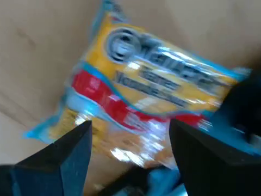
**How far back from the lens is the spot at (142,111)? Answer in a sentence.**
Looking through the camera, the spot at (142,111) is about 131 mm away.

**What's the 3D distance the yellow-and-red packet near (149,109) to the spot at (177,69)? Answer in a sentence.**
Measured in 3D, the distance from the yellow-and-red packet near (149,109) to the spot at (177,69) is 34 mm.

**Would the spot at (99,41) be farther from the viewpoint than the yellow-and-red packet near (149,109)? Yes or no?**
no

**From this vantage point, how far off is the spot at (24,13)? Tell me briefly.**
The spot at (24,13) is at a depth of 110 mm.

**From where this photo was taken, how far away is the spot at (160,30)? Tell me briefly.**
The spot at (160,30) is at a depth of 139 mm.

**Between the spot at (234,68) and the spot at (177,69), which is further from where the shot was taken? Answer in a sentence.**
Checking the spot at (177,69) against the spot at (234,68), the farther from the camera turns out to be the spot at (234,68).

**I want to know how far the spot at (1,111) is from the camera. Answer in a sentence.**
From where the picture was taken, the spot at (1,111) is about 134 mm away.

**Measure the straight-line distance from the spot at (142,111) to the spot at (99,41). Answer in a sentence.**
distance from the spot at (142,111) to the spot at (99,41) is roughly 58 mm

